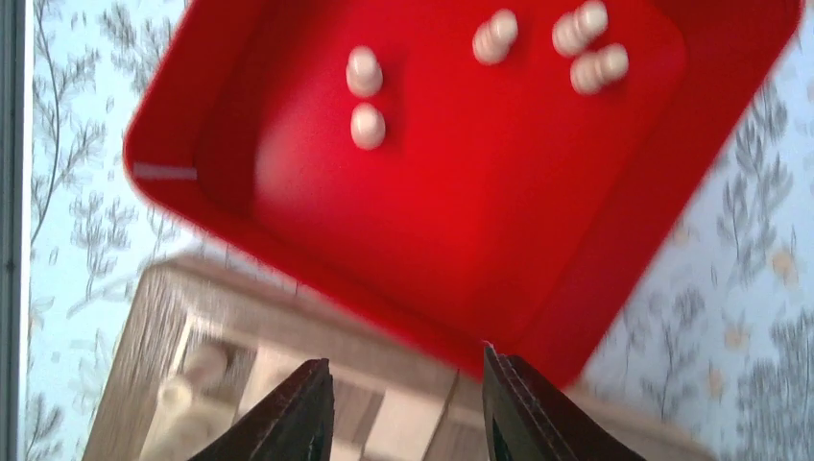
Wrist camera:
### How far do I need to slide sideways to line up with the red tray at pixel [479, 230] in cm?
3.0 centimeters right.

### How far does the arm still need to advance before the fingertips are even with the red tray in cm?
11.2 centimeters.

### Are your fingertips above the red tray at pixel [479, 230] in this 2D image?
No.

